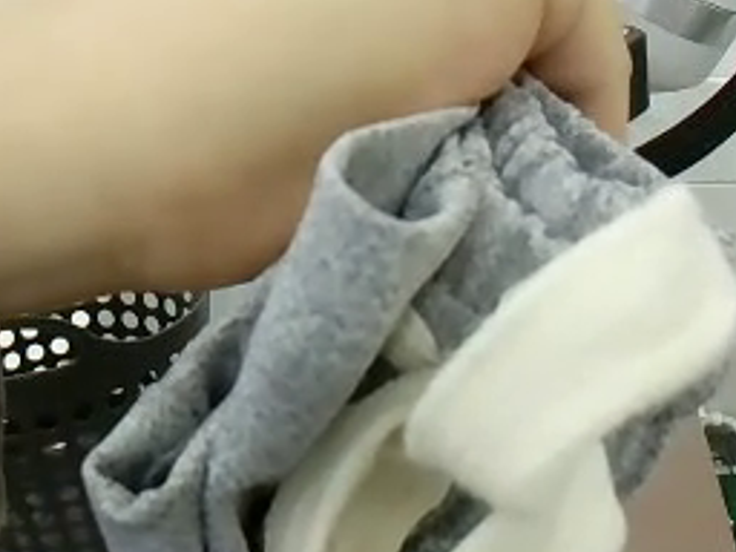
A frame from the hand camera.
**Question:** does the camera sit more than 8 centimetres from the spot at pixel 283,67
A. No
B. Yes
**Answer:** B

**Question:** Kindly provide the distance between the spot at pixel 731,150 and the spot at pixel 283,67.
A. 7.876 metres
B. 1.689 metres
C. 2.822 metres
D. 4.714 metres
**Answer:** B

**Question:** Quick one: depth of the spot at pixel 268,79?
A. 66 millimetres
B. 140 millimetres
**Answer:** B

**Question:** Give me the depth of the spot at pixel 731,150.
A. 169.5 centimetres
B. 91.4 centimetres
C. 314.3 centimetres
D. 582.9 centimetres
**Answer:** A

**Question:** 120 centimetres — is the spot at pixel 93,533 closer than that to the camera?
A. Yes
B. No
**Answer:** A

